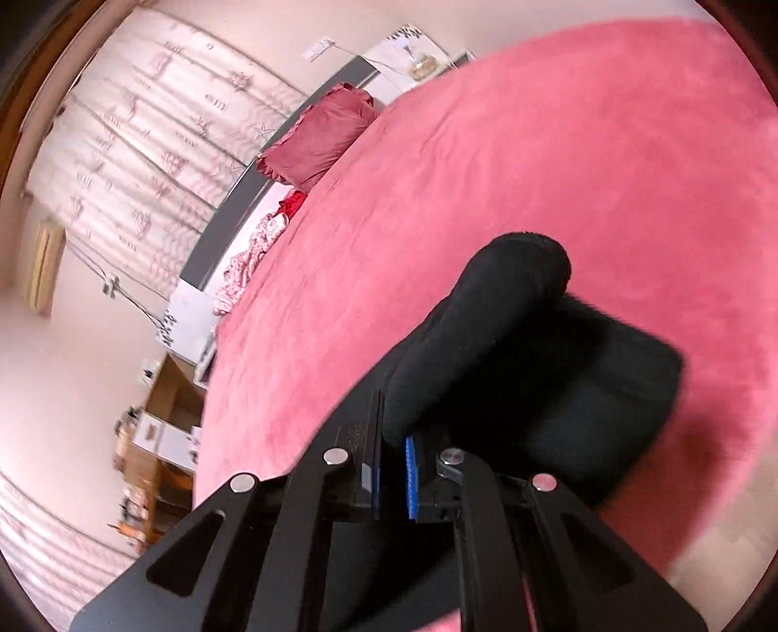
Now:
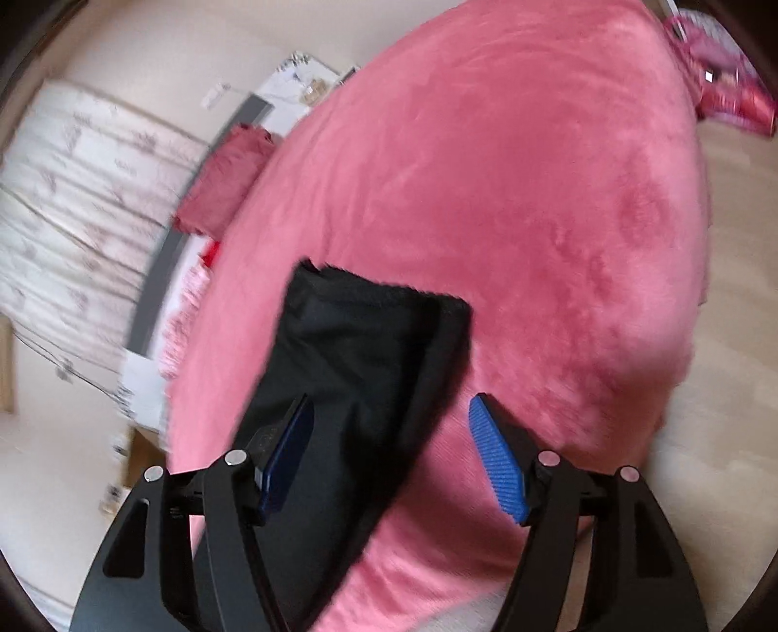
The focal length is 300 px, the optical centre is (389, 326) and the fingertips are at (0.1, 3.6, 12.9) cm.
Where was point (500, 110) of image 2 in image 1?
[691, 173]
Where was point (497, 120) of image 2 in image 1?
[691, 182]
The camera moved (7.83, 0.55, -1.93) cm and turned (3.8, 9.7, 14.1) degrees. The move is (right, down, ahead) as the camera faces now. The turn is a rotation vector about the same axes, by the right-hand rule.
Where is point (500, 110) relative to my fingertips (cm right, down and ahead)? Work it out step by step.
Match in image 1: (691, 173)
Lens distortion: too large to triangulate
Depth by eye ≈ 16.3 cm
Right of the camera ≈ 8.0 cm
Down from the camera ≈ -15.6 cm
Offset = (right, down, depth) - fingertips = (8.0, -15.6, 16.3) - (0.1, 3.6, 12.9) = (7.9, -19.2, 3.4) cm
If I closed now, would that point be between the fingertips? no
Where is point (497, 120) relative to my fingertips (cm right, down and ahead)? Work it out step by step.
Match in image 1: (691, 182)
Lens distortion: too large to triangulate
Depth by eye ≈ 16.1 cm
Right of the camera ≈ 7.5 cm
Down from the camera ≈ -14.3 cm
Offset = (right, down, depth) - fingertips = (7.5, -14.3, 16.1) - (0.1, 3.6, 12.9) = (7.4, -17.9, 3.2) cm
If I closed now, would that point be between the fingertips? no
